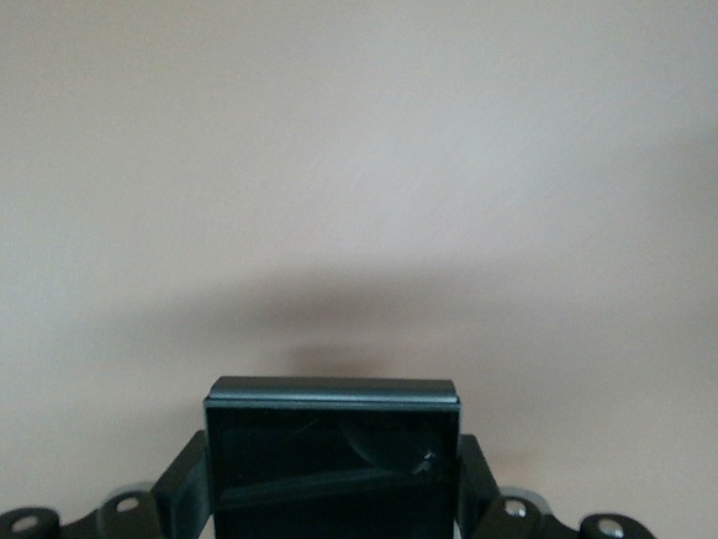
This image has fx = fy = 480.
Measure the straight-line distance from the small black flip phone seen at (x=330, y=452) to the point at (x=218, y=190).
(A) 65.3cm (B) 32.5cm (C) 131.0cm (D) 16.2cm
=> (D) 16.2cm
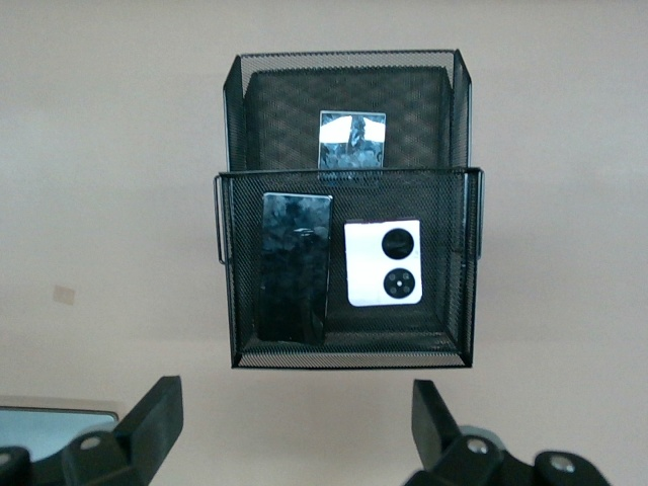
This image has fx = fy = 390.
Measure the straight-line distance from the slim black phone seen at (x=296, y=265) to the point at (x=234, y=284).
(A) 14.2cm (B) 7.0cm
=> (B) 7.0cm
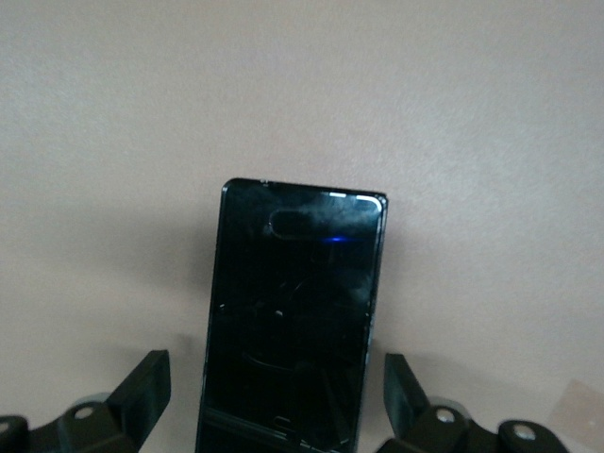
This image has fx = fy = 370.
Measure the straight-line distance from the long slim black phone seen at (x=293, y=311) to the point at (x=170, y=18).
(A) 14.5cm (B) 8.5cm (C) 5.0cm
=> (A) 14.5cm
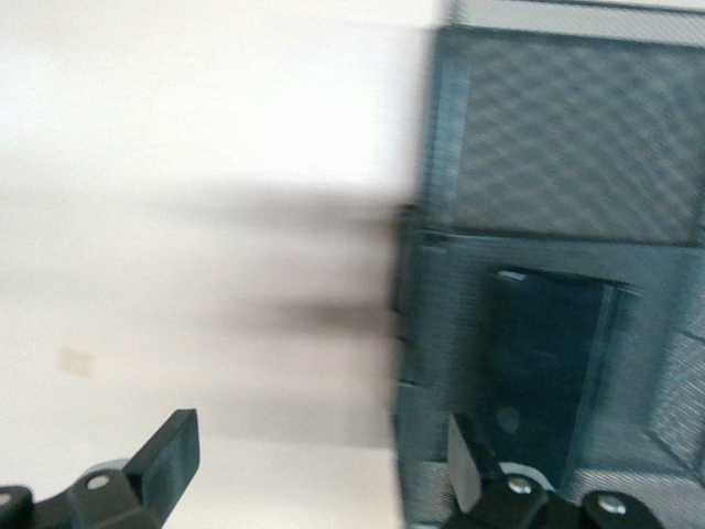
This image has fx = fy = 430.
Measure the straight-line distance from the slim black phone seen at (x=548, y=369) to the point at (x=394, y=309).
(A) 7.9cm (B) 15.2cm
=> (B) 15.2cm
